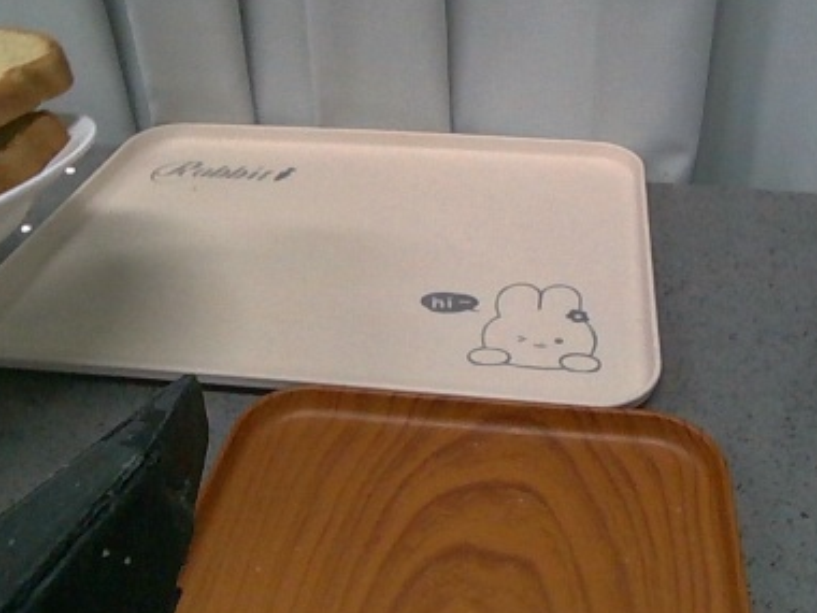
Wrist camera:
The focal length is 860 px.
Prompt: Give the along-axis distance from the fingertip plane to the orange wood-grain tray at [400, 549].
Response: 15.6 cm

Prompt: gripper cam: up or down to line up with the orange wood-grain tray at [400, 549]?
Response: Down

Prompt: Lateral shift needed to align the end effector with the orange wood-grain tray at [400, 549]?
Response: Left: 3.7 cm

